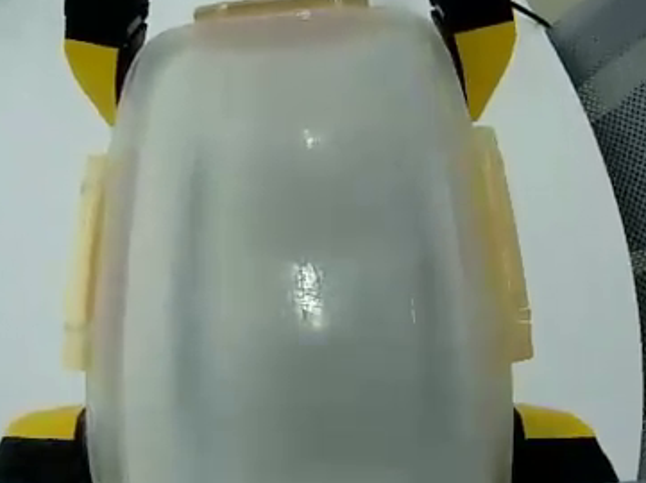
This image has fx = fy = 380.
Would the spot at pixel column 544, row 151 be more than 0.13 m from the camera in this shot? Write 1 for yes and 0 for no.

1

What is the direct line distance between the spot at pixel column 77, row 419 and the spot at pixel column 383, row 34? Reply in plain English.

Estimated: 0.14 m.

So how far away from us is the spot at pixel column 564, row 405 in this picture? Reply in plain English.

That's 0.14 m.

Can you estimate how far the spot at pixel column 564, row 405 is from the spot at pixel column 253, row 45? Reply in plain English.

About 0.19 m.

